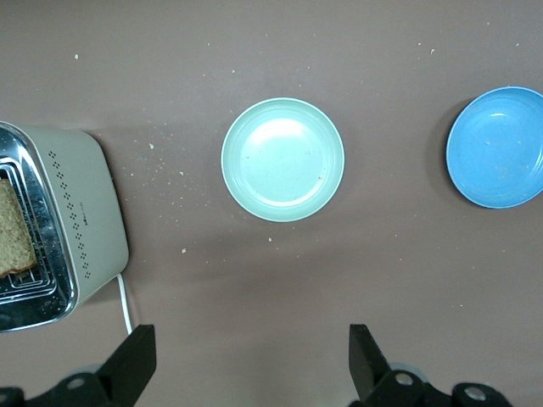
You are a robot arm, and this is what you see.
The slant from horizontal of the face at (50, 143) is 89 degrees.
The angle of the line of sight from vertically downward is 9 degrees.
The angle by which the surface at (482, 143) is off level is 1 degree.
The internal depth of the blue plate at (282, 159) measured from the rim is 0.015 m.
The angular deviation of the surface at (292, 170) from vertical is 89 degrees.
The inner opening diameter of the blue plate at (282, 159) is 0.186 m.
